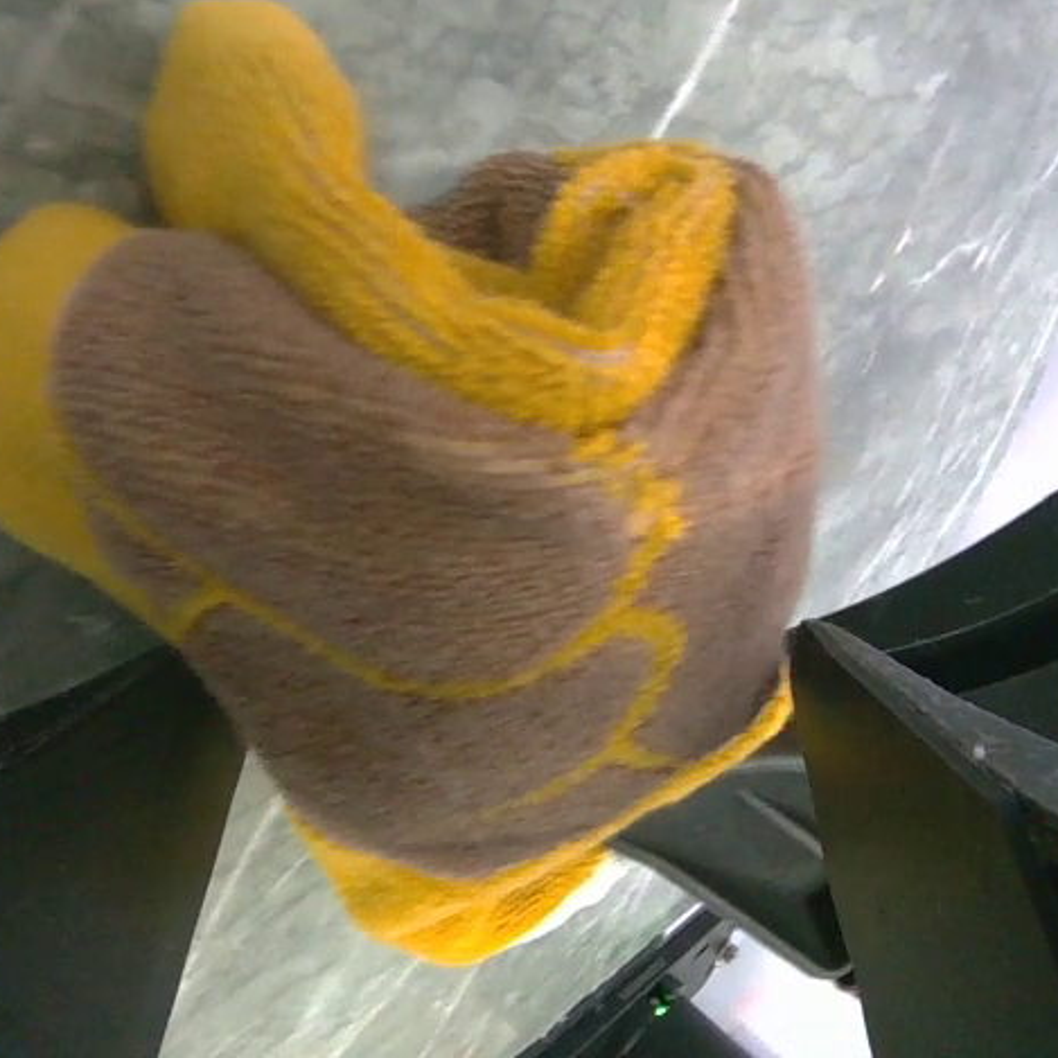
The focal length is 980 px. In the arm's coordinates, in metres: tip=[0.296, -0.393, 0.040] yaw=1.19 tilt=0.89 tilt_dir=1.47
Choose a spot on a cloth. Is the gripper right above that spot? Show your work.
Cloth: pixel (411, 443)
Where the gripper would land: (374, 543)
Error right in the image: about -0.034 m (measured parallel to the ground, though from here the point appears right of the landing spot)
Error up in the image: about 0.061 m
Image right, in the arm's axes = (cos(yaw), sin(yaw)) = (cos(1.19), sin(1.19)) = (0.372, 0.928)
Image up, in the arm's axes = (-sin(yaw), cos(yaw)) = (-0.928, 0.372)
Move = error right * image right + error up * image up = -0.034 * (0.372, 0.928) + 0.061 * (-0.928, 0.372) = (-0.069, -0.009) m
Goal = tip + move = (0.296, -0.393) + (-0.069, -0.009) = (0.227, -0.402) m
Distance to move = sqrt((-0.069)^2 + (-0.009)^2) = 0.070 m
Lined up (within 0.02 m)? 0.070 >= 0.02, so no
